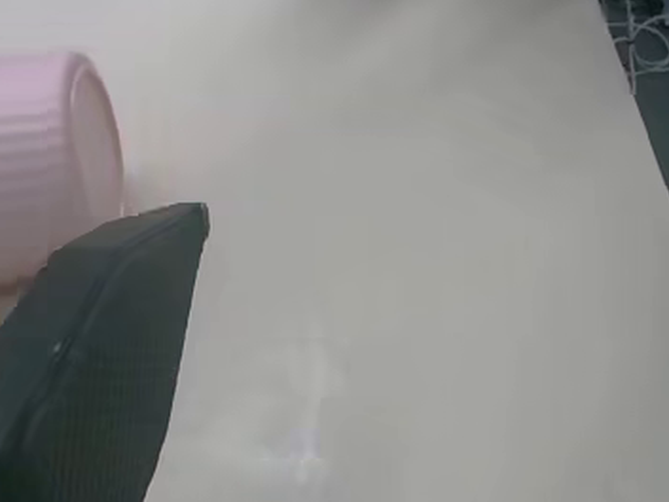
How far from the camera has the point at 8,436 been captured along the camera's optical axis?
60mm

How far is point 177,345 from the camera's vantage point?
9.4cm

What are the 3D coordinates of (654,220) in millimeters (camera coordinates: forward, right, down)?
(287, 127, -12)

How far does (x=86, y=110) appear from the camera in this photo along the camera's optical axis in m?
0.255

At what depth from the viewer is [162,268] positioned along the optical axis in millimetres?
87

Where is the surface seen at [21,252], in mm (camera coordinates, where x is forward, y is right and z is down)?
(241, -96, 0)

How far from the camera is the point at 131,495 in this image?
0.262 feet

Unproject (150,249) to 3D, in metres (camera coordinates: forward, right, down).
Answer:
(0.084, -0.020, 0.000)

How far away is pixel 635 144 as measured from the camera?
0.314m

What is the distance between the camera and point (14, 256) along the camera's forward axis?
0.242 metres

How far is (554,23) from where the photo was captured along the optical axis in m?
0.372

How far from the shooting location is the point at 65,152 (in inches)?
9.50
